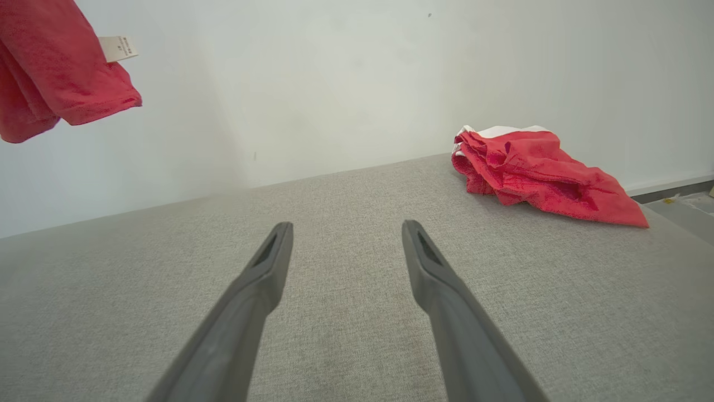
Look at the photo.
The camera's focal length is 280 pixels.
> closest to cam between point (431, 58) and point (583, 172)? Answer in a sentence.
Pretty sure it's point (583, 172).
> Determine whether point (393, 297) is positioned at a distance of less than 50 centimetres from the camera.
yes
> Determine the distance from point (249, 202) to point (329, 199). Tell me briefly.
About 11.9 centimetres apart.
> Tell me: point (249, 202) or point (317, 326), which is nearer the camera? Tell me briefly.
Closer: point (317, 326)
> Point (299, 175) — depth? Tell me briefly.
Around 60.9 centimetres.
> What distance is point (329, 199) from the camera at? Answer in a sentence.
The depth is 35.0 centimetres.
> How far are point (299, 175) and point (317, 326) from each other? Tell me briefly.
Somewhere around 46.0 centimetres.
